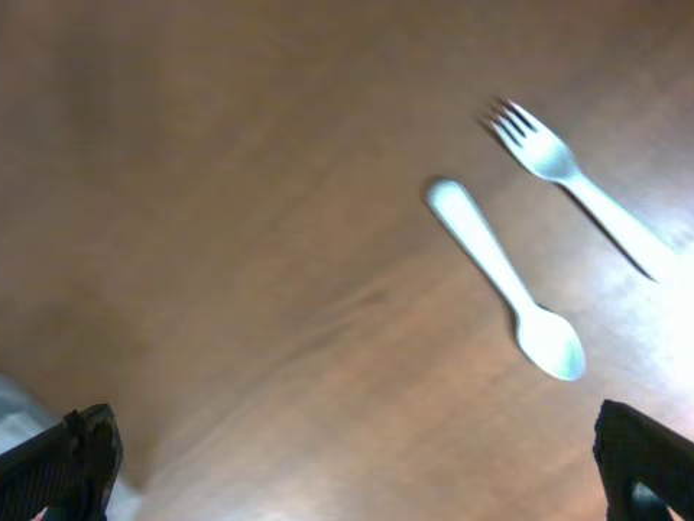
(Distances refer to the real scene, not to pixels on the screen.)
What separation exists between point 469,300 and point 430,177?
0.292 ft

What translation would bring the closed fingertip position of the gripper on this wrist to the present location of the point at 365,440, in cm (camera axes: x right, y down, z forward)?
(1.4, 10.4, 26.6)

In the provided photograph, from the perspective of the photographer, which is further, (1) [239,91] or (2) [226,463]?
(2) [226,463]

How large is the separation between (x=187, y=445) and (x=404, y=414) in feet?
0.579

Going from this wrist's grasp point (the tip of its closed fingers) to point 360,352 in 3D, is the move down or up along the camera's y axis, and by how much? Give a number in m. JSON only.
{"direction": "down", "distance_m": 0.032}

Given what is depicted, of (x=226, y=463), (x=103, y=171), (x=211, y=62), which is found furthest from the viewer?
(x=226, y=463)

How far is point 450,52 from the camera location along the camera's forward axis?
11.28 inches

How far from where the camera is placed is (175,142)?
0.317 m

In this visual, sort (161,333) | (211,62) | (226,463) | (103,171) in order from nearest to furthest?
(211,62), (103,171), (161,333), (226,463)

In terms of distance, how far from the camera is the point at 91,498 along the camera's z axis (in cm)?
8.6

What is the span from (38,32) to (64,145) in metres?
0.074

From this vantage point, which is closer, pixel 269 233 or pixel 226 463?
pixel 269 233

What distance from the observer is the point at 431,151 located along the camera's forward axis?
11.89 inches

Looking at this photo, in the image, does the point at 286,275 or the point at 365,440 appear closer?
the point at 286,275

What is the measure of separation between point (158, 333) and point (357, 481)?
0.635 feet

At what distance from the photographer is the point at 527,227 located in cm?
30.9

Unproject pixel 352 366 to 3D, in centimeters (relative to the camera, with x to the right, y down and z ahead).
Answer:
(0.4, 7.8, 34.6)

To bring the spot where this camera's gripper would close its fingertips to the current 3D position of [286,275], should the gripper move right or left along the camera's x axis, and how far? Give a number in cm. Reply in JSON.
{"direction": "left", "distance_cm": 4.2}

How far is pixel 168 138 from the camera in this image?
12.46 inches

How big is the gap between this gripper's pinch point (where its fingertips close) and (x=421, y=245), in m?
0.233

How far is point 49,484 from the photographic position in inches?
2.93

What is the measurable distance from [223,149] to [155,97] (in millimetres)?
56

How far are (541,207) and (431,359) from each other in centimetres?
12.9

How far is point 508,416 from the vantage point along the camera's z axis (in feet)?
1.131

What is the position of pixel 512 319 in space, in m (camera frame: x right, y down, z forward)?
(0.115, 0.041, 0.325)

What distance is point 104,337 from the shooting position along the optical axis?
0.360 metres

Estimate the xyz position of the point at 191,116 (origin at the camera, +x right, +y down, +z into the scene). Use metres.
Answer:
(-0.104, -0.096, 0.312)
